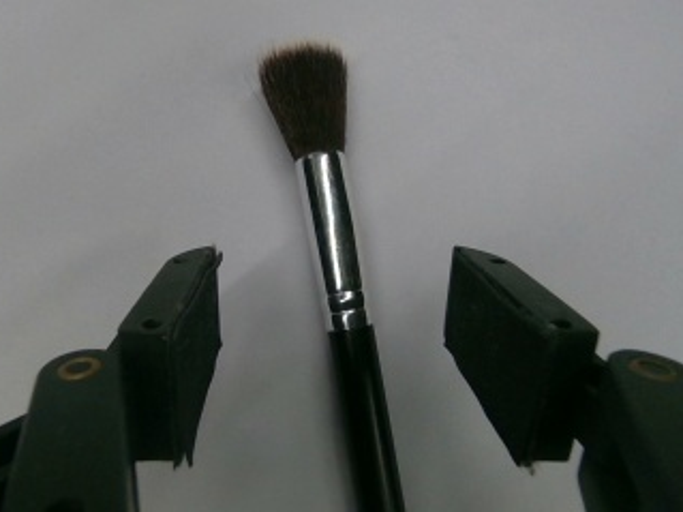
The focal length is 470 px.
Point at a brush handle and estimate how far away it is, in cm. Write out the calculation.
Location: (365, 412)
Edges: (346, 424), (388, 417)
Size in the image = √((388 − 346)² + (424 − 417)²) = 43 px
Actual size ≈ 1.1 cm
Distance = focal length × actual size / size in the image = 470 × 1.1 / 43 = 12.0 cm
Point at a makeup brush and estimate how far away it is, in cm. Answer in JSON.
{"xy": [305, 67], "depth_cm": 12.6}
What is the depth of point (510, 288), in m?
0.079
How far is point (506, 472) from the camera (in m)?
0.119
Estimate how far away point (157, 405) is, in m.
0.068
